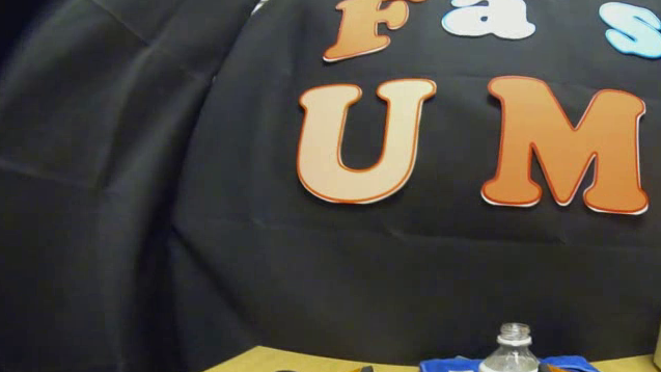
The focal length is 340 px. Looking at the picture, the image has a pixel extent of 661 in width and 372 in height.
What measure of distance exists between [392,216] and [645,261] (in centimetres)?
50.6

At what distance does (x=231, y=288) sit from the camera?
69.3cm

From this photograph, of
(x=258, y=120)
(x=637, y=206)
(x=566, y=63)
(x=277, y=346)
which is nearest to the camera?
(x=637, y=206)

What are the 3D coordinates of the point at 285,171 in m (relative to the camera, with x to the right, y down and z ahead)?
(-0.098, -0.035, 0.705)

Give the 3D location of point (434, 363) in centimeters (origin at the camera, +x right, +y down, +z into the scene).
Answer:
(16.8, 37.1, 50.2)

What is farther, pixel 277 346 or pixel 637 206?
pixel 277 346

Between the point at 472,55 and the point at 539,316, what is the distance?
2.073ft

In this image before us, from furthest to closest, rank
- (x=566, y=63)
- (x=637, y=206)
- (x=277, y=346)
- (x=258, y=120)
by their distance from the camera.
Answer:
(x=258, y=120), (x=277, y=346), (x=566, y=63), (x=637, y=206)

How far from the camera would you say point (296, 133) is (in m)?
0.729

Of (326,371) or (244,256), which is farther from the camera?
(244,256)

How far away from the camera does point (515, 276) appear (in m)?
0.477

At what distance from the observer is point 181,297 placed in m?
0.678

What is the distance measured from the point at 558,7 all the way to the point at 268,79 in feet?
2.572

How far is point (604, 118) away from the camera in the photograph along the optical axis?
450 millimetres

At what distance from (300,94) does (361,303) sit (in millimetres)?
552

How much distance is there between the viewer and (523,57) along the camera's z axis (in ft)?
1.878

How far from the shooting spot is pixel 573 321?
16.71 inches

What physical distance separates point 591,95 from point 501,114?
20.3 cm

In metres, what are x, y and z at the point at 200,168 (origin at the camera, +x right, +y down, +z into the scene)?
(-0.322, -0.054, 0.758)

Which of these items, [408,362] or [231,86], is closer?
[408,362]

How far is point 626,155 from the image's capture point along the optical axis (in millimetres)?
420

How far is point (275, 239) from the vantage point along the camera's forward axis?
0.673 m

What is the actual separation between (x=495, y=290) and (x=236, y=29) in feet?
3.660
